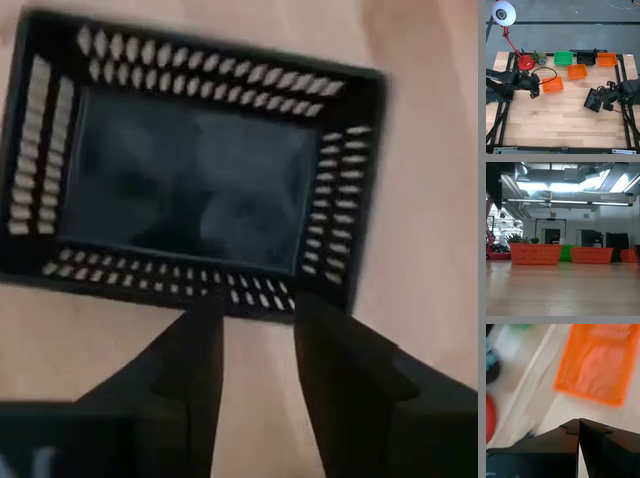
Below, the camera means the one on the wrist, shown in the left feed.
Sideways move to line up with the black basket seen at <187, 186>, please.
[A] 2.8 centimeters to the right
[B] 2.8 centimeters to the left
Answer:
[B] 2.8 centimeters to the left
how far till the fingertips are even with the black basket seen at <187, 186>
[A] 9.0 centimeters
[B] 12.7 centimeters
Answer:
[B] 12.7 centimeters
